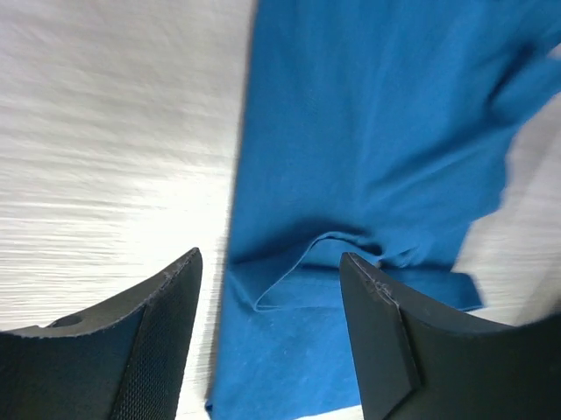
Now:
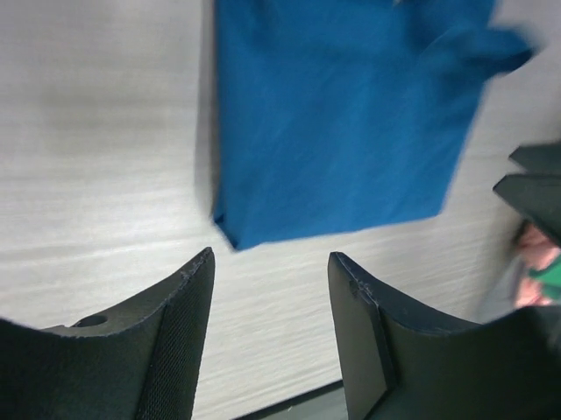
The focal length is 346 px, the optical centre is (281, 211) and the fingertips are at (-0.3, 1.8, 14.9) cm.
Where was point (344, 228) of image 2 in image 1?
[312, 414]
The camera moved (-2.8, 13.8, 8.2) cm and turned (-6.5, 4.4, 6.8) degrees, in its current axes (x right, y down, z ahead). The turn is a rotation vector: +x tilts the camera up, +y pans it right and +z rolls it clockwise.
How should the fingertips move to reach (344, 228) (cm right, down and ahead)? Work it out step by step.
Match in image 1: (312, 414)
Lens distortion: small
Without the rotation = (312, 414) rotated by (6.5, -4.4, -6.8) degrees = (304, 360)
Parallax in y = 360 - 228 = 132 px
Pixels from centre = 360 - 211 = 149 px
Depth = (focal length × move down - pixels from centre × move ahead) / parallax = (346 × 13.8 - 149 × 8.2) / 132 = (4774.8 - 1221.8) / 132 = 3553 / 132 = 26.9 cm
Right of the camera = (x - centre x) × depth / focal length = (344 - 281) × 26.9 / 346 = 4.9 cm
Down from the camera = (y - centre y) × depth / focal length = (228 - 211) × 26.9 / 346 = 1.3 cm
Offset = (right, down, depth) - fingertips = (4.9, 1.3, 26.9) - (-0.3, 1.8, 14.9) = (5.2, -0.5, 12.0) cm
If I closed now, would that point be between the fingertips? no
